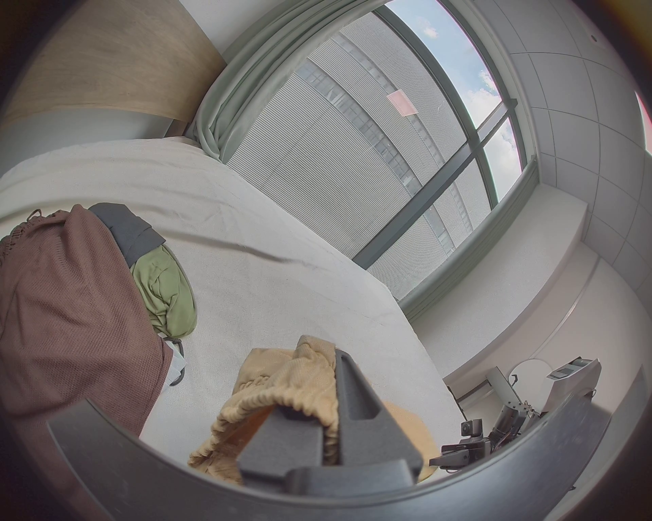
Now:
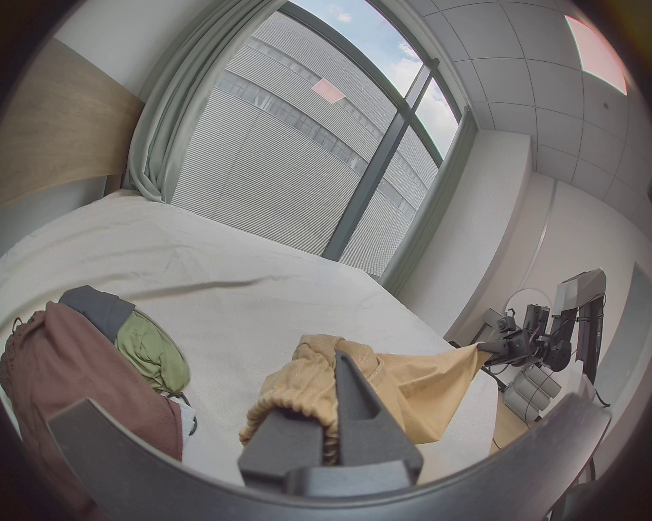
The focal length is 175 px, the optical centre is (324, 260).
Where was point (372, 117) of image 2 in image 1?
[438, 141]
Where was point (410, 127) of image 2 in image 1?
[474, 161]
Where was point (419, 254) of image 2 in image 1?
[446, 290]
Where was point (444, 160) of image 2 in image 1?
[499, 203]
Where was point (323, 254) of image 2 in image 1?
[354, 259]
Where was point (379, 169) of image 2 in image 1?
[432, 195]
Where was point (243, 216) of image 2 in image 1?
[290, 198]
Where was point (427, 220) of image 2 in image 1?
[465, 258]
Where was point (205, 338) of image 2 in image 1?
[222, 296]
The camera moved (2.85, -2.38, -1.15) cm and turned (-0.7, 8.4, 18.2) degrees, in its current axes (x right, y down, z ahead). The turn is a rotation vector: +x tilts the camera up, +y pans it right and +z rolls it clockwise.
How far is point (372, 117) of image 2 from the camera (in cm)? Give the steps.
Match in image 1: (438, 141)
Lens distortion: too large to triangulate
Estimated depth: about 122.1 cm
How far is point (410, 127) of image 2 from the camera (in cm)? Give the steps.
Match in image 1: (474, 161)
Lens distortion: too large to triangulate
Estimated depth: about 133.1 cm
